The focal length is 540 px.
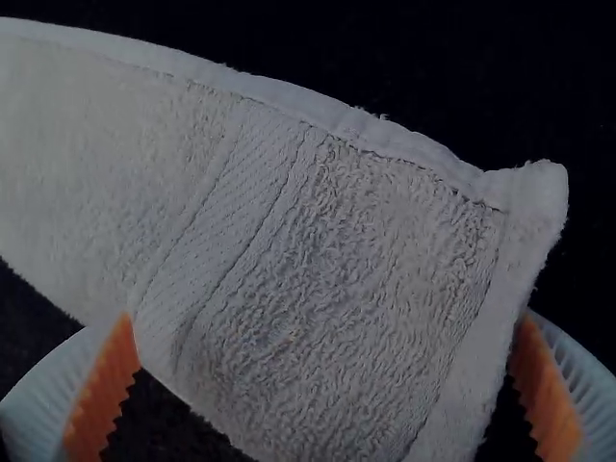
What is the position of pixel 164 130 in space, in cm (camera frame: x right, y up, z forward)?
(-4.8, 3.5, 16.0)

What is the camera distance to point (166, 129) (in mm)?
160

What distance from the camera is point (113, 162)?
0.550ft

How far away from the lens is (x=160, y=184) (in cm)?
15.7

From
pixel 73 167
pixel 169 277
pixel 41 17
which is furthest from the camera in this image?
pixel 41 17

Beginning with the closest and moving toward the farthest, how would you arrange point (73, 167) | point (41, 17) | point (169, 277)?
point (169, 277), point (73, 167), point (41, 17)

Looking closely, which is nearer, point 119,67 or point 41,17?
point 119,67

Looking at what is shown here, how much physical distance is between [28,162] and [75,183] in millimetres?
37

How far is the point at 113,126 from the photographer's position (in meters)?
0.172

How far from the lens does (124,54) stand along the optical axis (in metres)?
0.178

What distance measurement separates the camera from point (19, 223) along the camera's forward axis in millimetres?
183

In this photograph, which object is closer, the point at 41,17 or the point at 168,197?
the point at 168,197

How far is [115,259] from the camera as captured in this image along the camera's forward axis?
6.21 inches

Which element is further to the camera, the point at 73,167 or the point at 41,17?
the point at 41,17

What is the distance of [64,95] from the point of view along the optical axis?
18.9cm

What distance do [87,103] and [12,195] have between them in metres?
0.052

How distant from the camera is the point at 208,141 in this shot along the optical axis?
153 mm

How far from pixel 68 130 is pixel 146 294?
81 millimetres

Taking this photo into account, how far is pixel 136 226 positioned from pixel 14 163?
85 millimetres

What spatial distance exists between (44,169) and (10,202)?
0.083ft

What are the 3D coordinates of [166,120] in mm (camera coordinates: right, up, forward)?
(-48, 38, 161)

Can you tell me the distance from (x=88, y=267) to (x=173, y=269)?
38 millimetres

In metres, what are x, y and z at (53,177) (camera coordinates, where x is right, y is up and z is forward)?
(-0.100, 0.024, 0.179)
